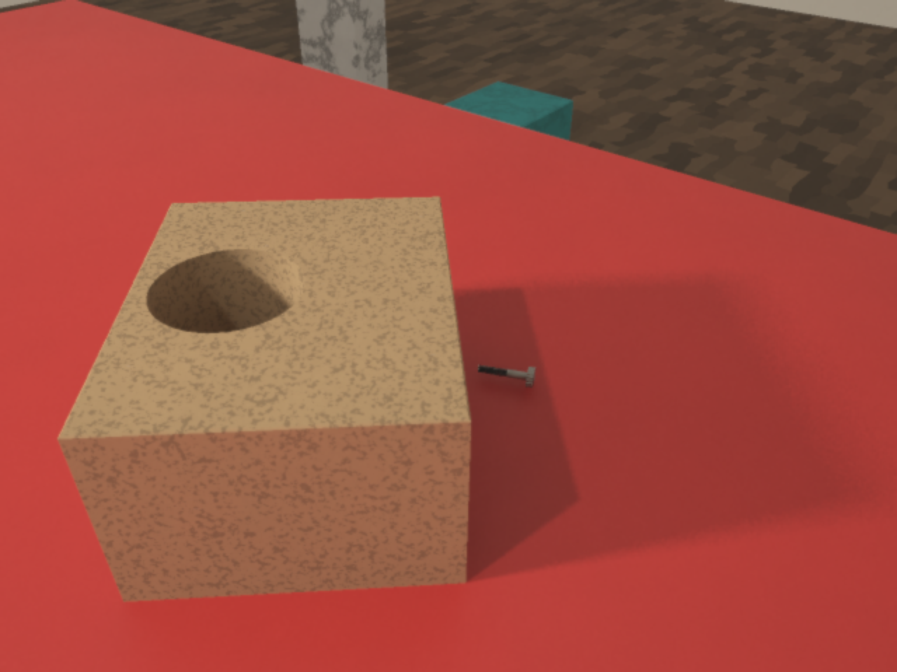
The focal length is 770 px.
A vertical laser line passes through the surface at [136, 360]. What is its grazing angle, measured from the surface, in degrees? 90
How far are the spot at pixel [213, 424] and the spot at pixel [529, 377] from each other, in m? 0.125
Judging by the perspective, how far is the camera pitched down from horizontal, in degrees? 36
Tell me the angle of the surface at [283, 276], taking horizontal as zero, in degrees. 90
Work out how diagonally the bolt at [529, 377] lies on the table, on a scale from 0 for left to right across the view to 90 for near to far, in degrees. 15
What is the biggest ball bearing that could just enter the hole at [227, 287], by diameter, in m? 0.042
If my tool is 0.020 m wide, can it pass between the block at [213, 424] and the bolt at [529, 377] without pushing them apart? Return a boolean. false
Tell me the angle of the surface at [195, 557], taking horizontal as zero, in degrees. 90
